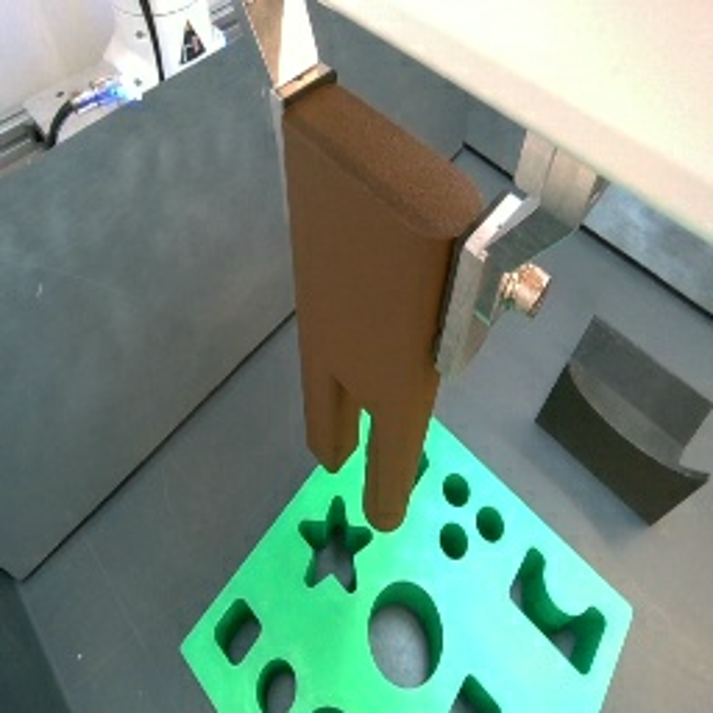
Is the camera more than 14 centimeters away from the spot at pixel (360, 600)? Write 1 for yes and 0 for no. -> 1
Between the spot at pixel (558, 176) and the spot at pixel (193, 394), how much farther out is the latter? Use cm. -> 33.5 centimeters.
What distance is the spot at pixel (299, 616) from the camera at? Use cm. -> 30.8 centimeters.
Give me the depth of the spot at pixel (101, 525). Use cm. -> 38.4 centimeters.
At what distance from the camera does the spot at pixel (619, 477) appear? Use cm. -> 39.0 centimeters.
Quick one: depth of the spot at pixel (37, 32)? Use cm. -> 67.7 centimeters.
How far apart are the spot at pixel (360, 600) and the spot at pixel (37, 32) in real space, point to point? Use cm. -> 80.1 centimeters.
